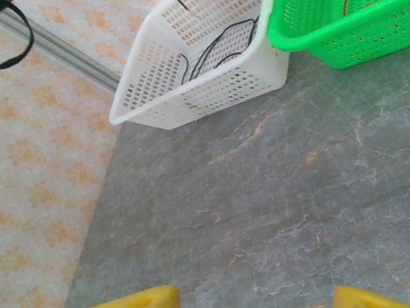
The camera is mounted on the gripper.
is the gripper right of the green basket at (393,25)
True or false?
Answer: false
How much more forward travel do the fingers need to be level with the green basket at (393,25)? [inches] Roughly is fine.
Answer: 12
